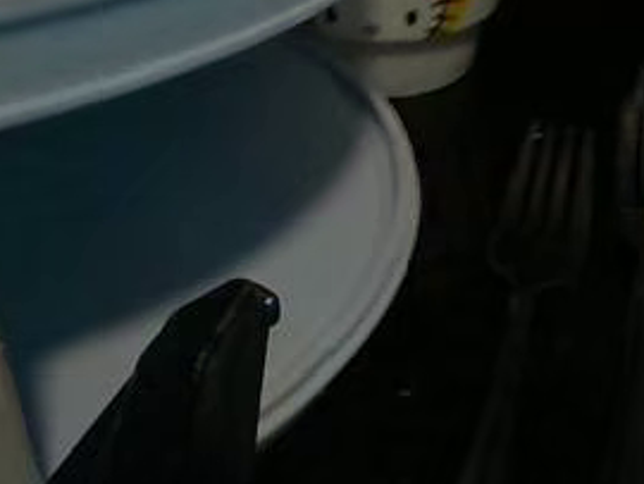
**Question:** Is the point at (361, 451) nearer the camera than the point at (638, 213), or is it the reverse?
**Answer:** the point at (361, 451)

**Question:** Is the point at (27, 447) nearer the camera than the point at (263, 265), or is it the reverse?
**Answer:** the point at (27, 447)

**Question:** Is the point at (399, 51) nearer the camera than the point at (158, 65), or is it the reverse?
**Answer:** the point at (158, 65)

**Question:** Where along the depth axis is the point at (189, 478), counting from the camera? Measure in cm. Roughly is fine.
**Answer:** about 8 cm

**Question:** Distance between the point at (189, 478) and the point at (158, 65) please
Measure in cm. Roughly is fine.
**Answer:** about 8 cm

